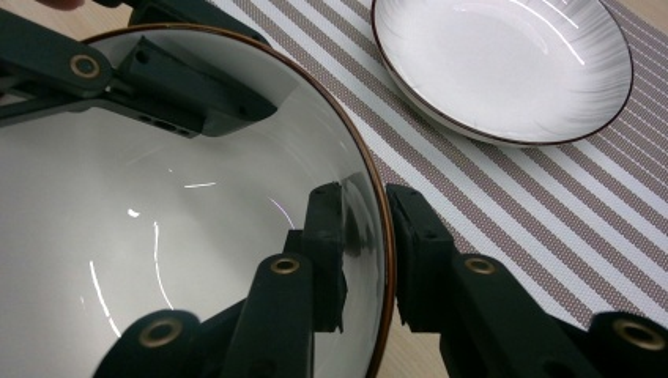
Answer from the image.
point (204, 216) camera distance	14.7 cm.
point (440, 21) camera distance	26.6 cm.
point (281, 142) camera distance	11.2 cm.
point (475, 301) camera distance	5.6 cm.
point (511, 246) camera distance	20.9 cm.
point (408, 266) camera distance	7.1 cm.
